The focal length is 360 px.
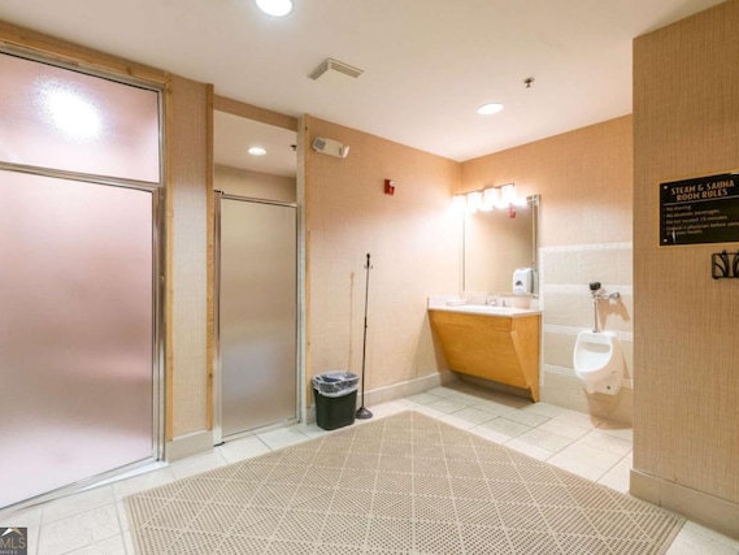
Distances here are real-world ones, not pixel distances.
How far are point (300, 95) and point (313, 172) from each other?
0.62 metres

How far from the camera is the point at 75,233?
2.07m

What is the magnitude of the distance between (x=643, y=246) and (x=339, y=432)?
8.10ft

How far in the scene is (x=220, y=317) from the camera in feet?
8.87

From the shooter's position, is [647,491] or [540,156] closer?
[647,491]

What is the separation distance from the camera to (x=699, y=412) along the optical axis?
1917 mm

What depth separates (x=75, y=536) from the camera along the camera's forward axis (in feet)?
5.64

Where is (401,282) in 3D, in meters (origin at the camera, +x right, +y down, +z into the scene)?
(0.34, 0.06, 3.84)

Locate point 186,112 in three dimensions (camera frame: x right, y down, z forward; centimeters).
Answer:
(-129, -116, 248)

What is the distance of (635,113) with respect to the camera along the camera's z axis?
2.11 metres

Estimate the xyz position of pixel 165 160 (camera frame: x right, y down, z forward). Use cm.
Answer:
(-139, -79, 239)

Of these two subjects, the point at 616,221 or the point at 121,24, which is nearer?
the point at 121,24

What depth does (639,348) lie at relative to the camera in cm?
210

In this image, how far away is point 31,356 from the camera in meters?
1.95

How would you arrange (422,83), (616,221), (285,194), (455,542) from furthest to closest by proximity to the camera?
(285,194) → (616,221) → (422,83) → (455,542)

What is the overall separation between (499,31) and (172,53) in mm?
1970

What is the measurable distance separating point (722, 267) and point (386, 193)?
254 cm

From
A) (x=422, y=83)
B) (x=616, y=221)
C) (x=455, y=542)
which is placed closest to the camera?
(x=455, y=542)

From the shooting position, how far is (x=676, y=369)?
199 centimetres

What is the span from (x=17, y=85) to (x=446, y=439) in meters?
3.55

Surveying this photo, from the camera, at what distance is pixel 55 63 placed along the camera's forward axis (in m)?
2.02

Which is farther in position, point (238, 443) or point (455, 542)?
point (238, 443)

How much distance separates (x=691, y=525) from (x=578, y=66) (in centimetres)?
272
